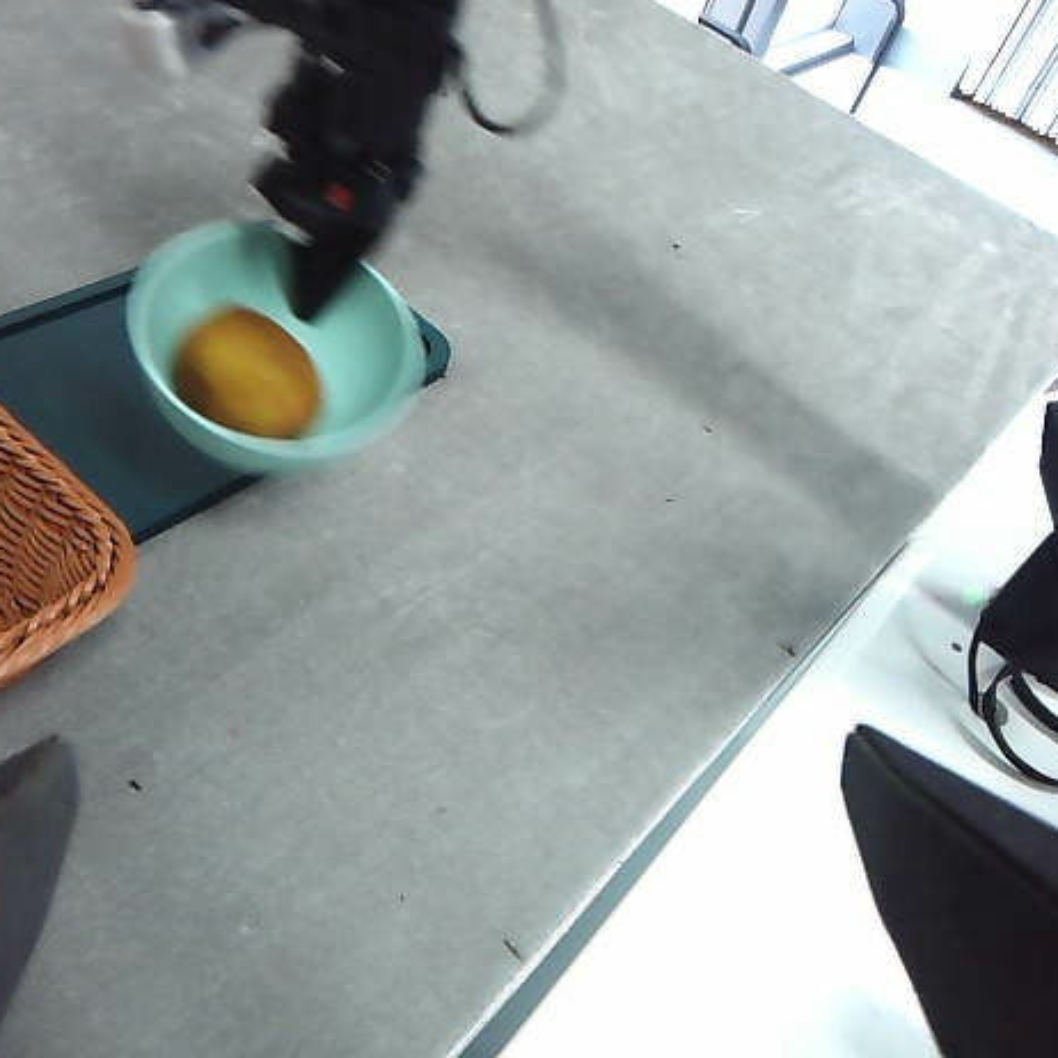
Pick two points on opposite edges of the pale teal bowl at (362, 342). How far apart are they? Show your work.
Physical span ≈ 13.9 cm
Edges: (128, 294), (404, 411)
Apparent span = √((404 - 128)² + (411 - 294)²) = 300 px
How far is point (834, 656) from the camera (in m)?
0.538
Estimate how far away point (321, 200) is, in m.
0.481
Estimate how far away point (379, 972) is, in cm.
38.2
